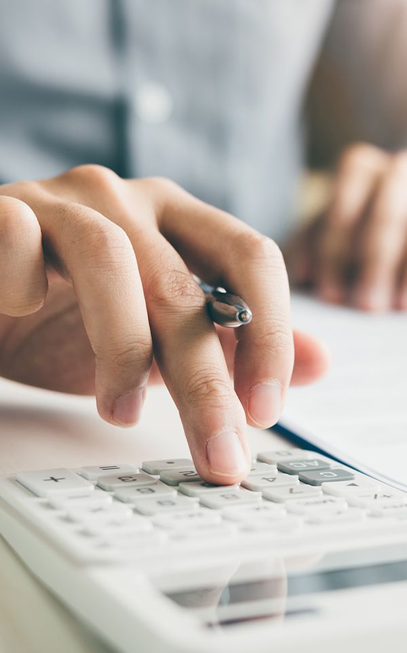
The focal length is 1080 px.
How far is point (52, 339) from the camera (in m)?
0.38
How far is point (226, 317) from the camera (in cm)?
30.1
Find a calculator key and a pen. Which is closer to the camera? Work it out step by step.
Calculator key: at (54, 482), depth ≈ 26.6 cm
Pen: at (226, 307), depth ≈ 30.2 cm
Depths: 26.6 < 30.2
Closer to the camera: calculator key
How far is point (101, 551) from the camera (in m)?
0.23
